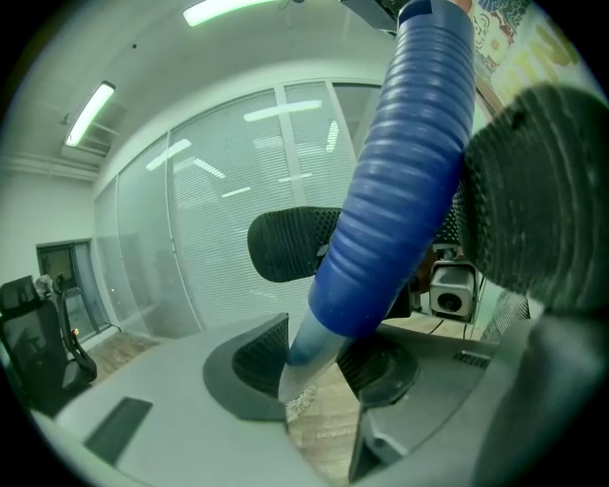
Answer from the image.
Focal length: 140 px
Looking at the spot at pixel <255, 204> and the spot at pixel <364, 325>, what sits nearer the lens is the spot at pixel <364, 325>.
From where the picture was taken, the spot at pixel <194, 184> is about 41.1in away.
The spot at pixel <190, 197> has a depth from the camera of 41.6in.
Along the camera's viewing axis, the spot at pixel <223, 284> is 44.8in out.
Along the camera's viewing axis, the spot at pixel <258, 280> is 44.3in out.
